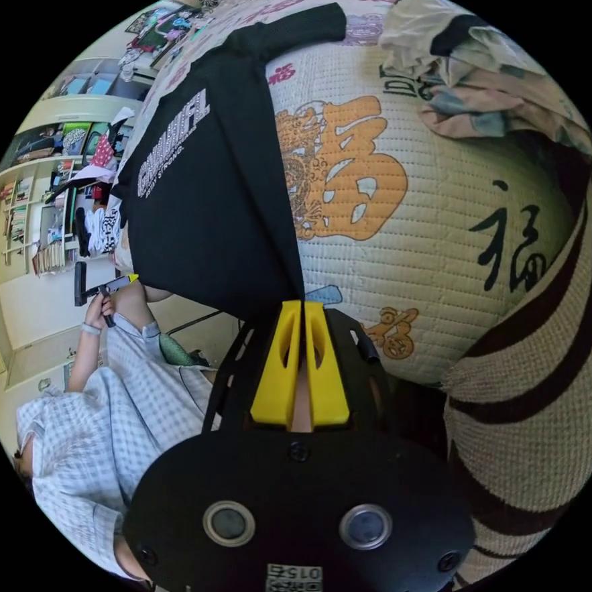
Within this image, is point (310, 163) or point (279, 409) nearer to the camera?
point (279, 409)

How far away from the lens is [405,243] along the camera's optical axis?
0.404ft

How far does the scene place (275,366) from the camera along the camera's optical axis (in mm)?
76

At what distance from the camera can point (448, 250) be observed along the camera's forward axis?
0.109m

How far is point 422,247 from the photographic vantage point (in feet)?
0.387

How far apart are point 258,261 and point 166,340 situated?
1.199ft

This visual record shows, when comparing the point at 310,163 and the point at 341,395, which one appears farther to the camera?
the point at 310,163

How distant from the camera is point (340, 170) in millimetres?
136

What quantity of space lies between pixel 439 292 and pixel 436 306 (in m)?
0.011

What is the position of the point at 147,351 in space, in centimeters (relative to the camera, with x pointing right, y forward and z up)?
(-32.5, 32.8, -11.5)

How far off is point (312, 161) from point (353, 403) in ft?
0.598

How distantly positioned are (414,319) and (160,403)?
337mm

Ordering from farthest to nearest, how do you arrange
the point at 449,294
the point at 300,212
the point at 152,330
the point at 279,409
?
the point at 152,330, the point at 300,212, the point at 449,294, the point at 279,409

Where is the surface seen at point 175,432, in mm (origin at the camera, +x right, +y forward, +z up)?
(-158, 176, -172)

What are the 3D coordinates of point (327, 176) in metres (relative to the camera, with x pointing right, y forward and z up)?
(0.026, 0.143, 0.102)

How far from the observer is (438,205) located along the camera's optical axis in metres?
0.107

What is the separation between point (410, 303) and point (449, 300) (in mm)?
31

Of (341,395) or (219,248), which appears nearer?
(341,395)

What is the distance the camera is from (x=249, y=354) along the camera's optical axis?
81 millimetres

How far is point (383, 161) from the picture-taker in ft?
0.390

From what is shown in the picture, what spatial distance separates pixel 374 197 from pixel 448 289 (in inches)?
3.53

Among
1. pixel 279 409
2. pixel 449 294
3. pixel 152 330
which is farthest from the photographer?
pixel 152 330

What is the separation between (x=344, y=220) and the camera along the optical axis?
0.143 metres
